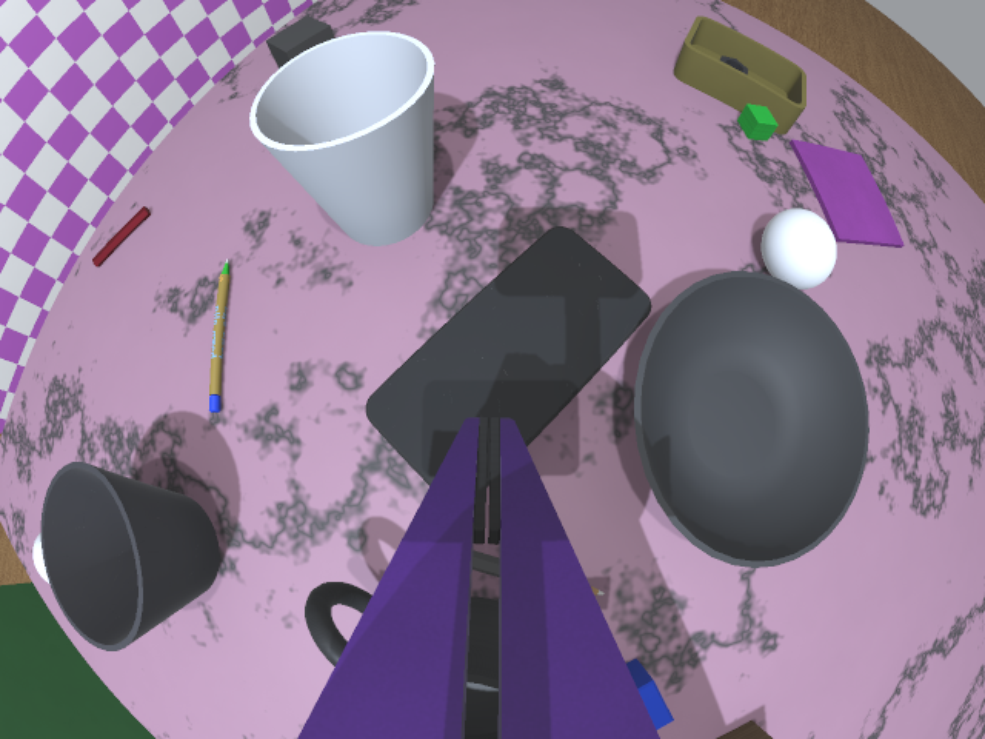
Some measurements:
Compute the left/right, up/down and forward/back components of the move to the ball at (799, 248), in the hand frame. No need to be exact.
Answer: Right by 17 cm, up by 3 cm, forward by 10 cm
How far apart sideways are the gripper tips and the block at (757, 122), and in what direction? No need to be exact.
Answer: Right by 19 cm
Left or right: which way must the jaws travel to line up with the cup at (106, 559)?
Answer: Left
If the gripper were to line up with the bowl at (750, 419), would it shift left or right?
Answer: Right
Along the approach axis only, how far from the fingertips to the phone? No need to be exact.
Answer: About 9 cm
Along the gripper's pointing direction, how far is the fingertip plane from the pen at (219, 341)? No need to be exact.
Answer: About 10 cm
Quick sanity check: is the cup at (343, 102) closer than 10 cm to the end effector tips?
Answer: No
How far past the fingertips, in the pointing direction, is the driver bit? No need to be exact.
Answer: About 16 cm
